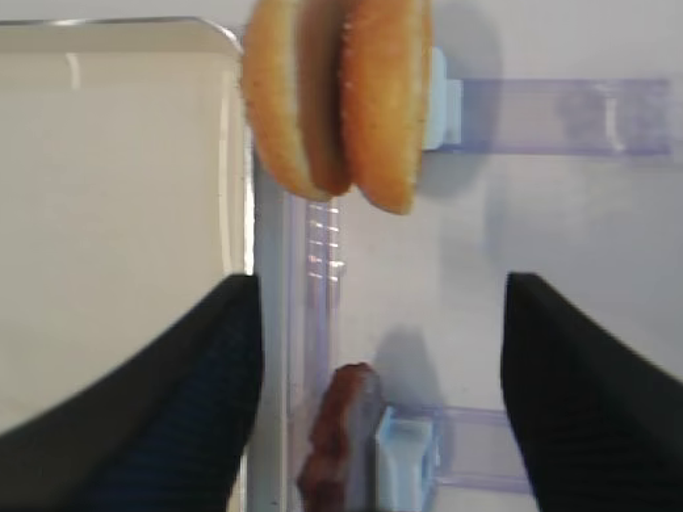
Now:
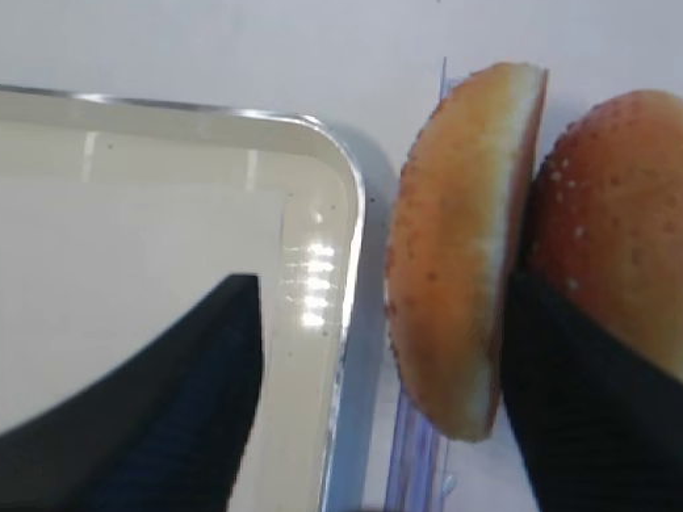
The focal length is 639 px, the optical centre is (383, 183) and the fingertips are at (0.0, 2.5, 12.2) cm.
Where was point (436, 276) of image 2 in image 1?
[260, 83]
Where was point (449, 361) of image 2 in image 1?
[276, 134]
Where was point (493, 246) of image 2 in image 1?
[287, 59]
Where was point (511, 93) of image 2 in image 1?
out of view
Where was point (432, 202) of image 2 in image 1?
[255, 41]
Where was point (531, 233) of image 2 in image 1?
[337, 59]
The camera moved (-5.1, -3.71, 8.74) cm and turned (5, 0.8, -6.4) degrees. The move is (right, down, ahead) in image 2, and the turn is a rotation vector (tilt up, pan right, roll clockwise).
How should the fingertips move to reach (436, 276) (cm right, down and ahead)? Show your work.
In image 1: (260, 83)
Lens distortion: small
With the camera's turn undone = (260, 83) rotated by (-5, -0.8, 6.4) degrees = (261, 126)
Disparity in x = 261 − 436 = -175 px
Pixels from centre = 261 − 383 = -122 px
Depth = (focal length × move right − pixels from centre × move ahead) ÷ disparity = (639 × (-5.1) − (-122) × 8.74) ÷ (-175) = (-3258.9 − (-1066.28)) ÷ (-175) = -2192.62 ÷ (-175) = 12.5 cm
Right of the camera = (x − centre x) × depth ÷ focal length = (436 − 383) × 12.5 ÷ 639 = 1.0 cm
Down from the camera = (y − centre y) × depth ÷ focal length = (276 − 183) × 12.5 ÷ 639 = 1.8 cm
Offset = (right, down, depth) − fingertips = (1.0, 1.8, 12.5) − (0.0, 2.5, 12.2) = (1.0, -0.7, 0.3) cm
Is that point where the fingertips would close? yes
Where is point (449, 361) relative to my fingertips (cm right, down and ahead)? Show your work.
In image 1: (276, 134)
Lens distortion: small
With the camera's turn undone = (276, 134) rotated by (-5, -0.8, 6.4) degrees = (270, 178)
Disparity in y = 178 − 361 = -183 px
Pixels from centre = 178 − 183 = -5 px
Depth = (focal length × move down − pixels from centre × move ahead) ÷ disparity = (639 × (-3.71) − (-5) × 8.74) ÷ (-183) = (-2370.69 − (-43.7)) ÷ (-183) = -2326.99 ÷ (-183) = 12.7 cm
Right of the camera = (x − centre x) × depth ÷ focal length = (449 − 383) × 12.7 ÷ 639 = 1.3 cm
Down from the camera = (y − centre y) × depth ÷ focal length = (361 − 183) × 12.7 ÷ 639 = 3.5 cm
Offset = (right, down, depth) − fingertips = (1.3, 3.5, 12.7) − (0.0, 2.5, 12.2) = (1.3, 1.0, 0.5) cm
Is that point where the fingertips would close? maybe
